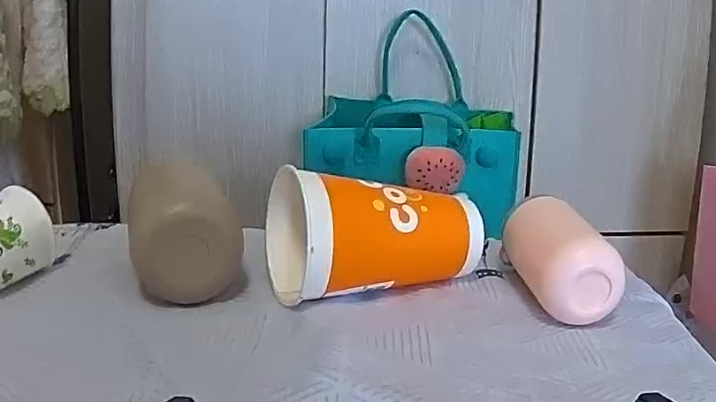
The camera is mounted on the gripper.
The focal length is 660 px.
Taking the teal bag at pixel (362, 137) as the fixed target, in which direction, right or left, must the pink cup at pixel (574, 272) travel within the frame? Answer: left
Is the pink cup at pixel (574, 272) farther from the camera than the teal bag at pixel (362, 137)? Answer farther if so, closer if not. Answer: closer
In image coordinates, must the teal bag at pixel (362, 137) move up or down to reach the orange paper cup at pixel (338, 237)? Answer: down
In the image, to move the teal bag at pixel (362, 137) to the pink cup at pixel (574, 272), is the direction down or up? Answer: down
Would the pink cup at pixel (574, 272) turn out narrow enough for fingers spreading to 5 inches? Answer: Yes.
